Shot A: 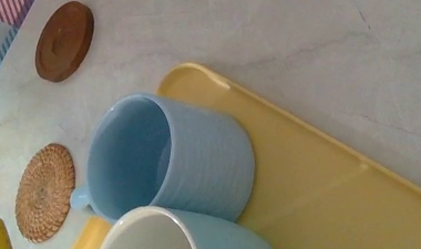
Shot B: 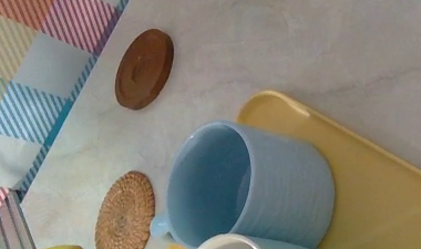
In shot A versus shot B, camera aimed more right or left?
right

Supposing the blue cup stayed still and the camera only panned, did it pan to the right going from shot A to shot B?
no

